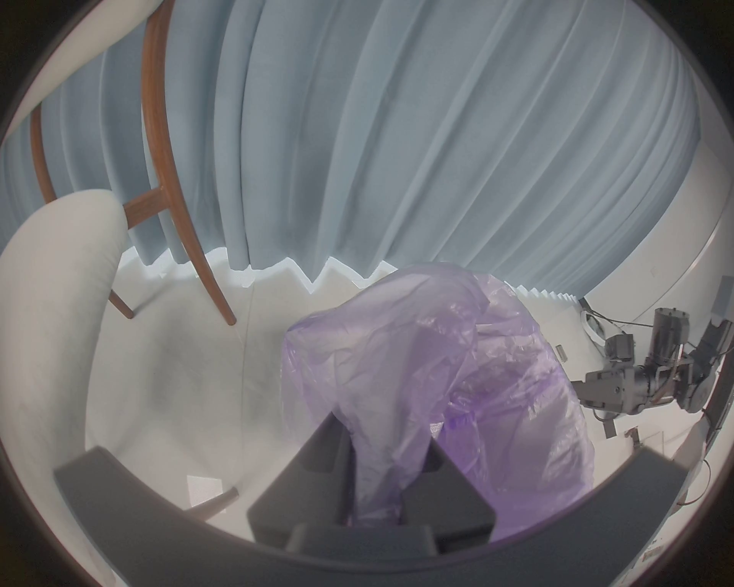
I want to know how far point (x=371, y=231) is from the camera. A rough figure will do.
approx. 58 centimetres

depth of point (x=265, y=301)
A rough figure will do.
approx. 55 centimetres

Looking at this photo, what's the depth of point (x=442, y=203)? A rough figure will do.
approx. 54 centimetres

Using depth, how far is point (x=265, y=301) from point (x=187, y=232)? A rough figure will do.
approx. 35 centimetres

